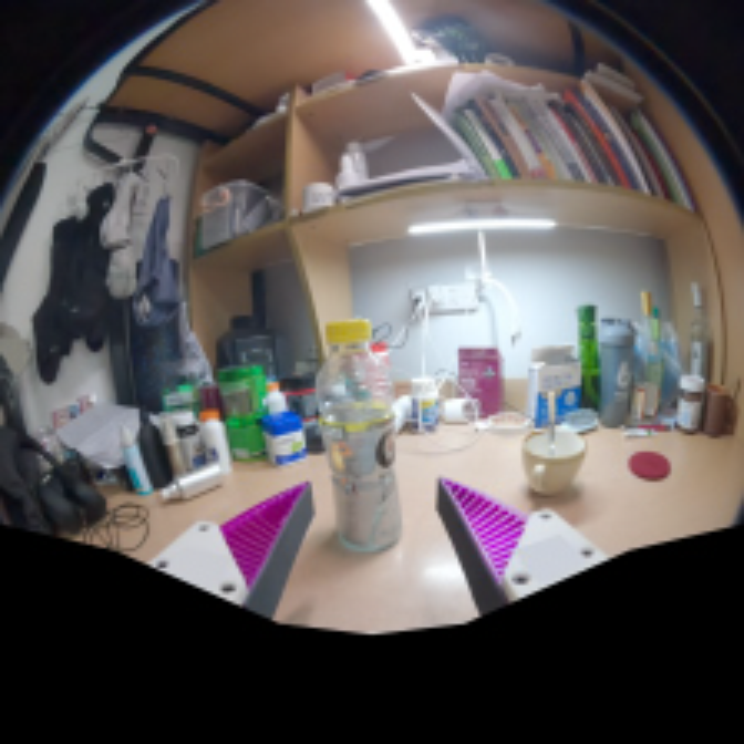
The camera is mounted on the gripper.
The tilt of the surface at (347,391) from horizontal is 75 deg.
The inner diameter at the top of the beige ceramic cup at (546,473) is 9.0cm.
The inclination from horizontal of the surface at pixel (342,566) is 0 deg.
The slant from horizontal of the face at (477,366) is 84 deg.
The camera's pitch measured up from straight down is 82 deg.
